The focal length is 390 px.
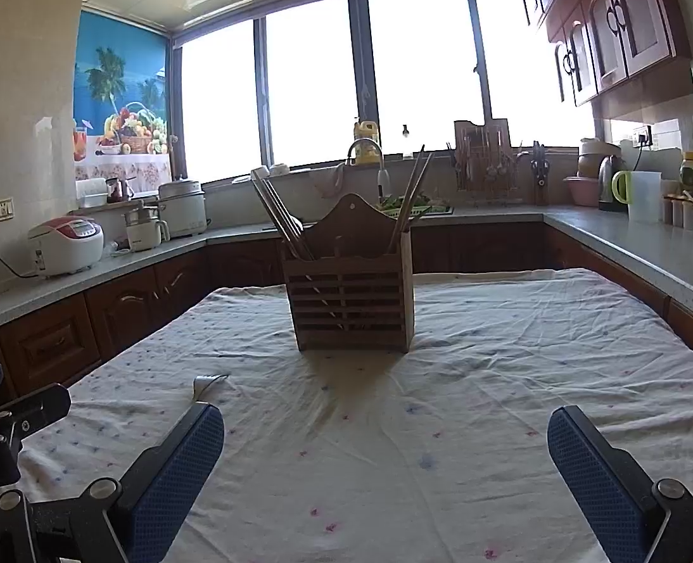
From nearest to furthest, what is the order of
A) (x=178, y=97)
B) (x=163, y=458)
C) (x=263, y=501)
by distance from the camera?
(x=163, y=458), (x=263, y=501), (x=178, y=97)

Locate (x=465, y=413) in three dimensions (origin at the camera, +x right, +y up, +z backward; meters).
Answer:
(0.101, -0.113, -0.310)

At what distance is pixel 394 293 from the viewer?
437mm

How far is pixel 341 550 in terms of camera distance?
18.8 cm

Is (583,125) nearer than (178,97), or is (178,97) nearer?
(583,125)

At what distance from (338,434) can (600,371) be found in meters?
0.26

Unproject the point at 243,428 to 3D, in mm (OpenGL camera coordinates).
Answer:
(-95, -130, -326)

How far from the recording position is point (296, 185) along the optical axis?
83.17 inches

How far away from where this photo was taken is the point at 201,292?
5.478 feet

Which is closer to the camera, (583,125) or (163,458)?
(163,458)

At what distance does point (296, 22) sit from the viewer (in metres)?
2.07

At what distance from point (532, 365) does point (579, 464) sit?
1.051ft

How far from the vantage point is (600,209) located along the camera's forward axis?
1301mm

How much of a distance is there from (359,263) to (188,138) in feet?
8.18

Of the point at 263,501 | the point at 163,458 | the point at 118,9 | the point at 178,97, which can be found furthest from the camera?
the point at 178,97

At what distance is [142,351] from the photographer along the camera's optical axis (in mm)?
539

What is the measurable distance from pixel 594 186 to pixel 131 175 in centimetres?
244.6

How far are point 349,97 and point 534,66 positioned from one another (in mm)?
1083

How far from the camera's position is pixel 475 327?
490 mm

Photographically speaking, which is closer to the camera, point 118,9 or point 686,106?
point 686,106

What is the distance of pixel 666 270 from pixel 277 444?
1.916 feet

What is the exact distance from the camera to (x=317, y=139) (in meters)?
2.23

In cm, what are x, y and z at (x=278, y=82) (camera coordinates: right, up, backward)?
(-44.8, 124.7, -220.2)
